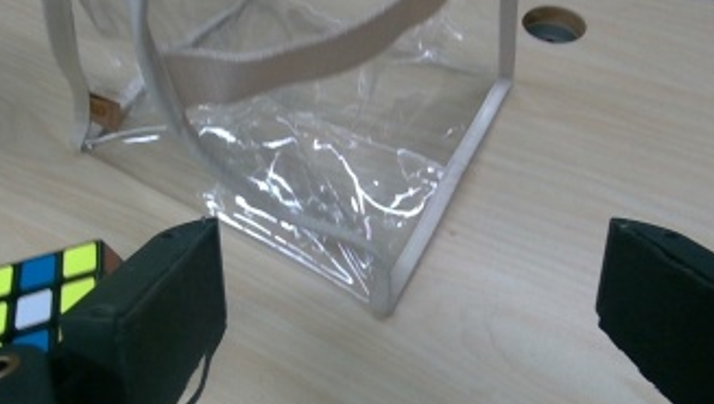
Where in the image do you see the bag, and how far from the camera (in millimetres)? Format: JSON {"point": [346, 167], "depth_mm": 307}
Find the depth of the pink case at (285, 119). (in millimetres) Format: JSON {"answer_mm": null}
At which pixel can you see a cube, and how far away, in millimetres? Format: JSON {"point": [29, 302], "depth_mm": 206}
